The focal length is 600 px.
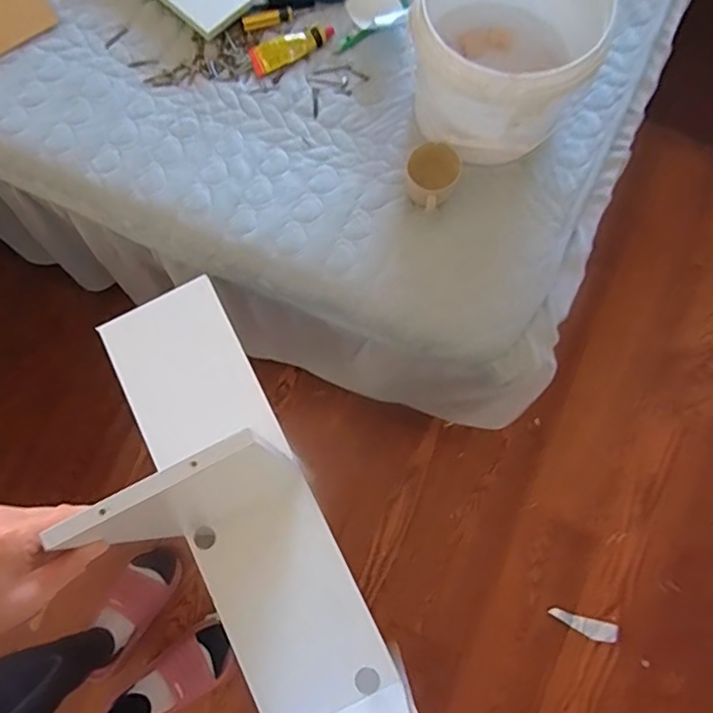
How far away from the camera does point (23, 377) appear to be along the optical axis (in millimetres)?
1056

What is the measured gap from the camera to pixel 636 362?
3.958 ft

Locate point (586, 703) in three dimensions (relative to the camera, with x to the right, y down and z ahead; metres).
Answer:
(0.390, 0.594, 1.021)

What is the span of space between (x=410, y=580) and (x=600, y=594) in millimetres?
333

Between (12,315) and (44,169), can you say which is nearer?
(44,169)

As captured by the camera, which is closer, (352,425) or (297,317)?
(297,317)

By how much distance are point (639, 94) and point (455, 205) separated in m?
0.279

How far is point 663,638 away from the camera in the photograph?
1053mm

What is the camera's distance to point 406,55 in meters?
0.791

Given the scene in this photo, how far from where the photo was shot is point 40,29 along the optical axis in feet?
2.526

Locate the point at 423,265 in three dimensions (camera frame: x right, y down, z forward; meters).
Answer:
(0.076, -0.105, 0.719)

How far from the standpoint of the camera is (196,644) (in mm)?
953

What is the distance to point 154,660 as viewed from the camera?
960mm

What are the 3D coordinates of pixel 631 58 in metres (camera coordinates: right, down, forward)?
(0.338, -0.368, 0.800)

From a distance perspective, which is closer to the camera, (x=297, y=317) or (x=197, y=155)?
(x=197, y=155)

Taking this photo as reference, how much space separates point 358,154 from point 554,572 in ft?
2.607

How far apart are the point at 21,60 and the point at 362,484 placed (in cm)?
82.4

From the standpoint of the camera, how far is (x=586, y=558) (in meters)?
1.087

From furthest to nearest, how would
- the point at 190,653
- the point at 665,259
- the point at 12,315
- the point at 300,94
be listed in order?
the point at 665,259 → the point at 12,315 → the point at 190,653 → the point at 300,94

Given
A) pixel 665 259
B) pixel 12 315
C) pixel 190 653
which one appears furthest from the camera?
pixel 665 259

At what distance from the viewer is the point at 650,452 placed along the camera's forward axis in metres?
1.152

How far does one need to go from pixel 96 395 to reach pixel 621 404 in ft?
3.266

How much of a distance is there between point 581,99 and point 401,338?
1.216 ft
